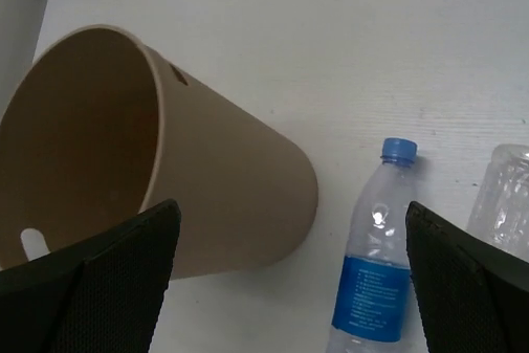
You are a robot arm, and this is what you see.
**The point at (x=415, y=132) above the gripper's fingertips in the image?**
yes

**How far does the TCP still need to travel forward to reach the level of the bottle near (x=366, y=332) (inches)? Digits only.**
1.0

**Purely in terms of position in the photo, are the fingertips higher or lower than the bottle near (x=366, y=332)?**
higher

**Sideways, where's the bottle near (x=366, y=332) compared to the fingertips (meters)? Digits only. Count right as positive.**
0.054

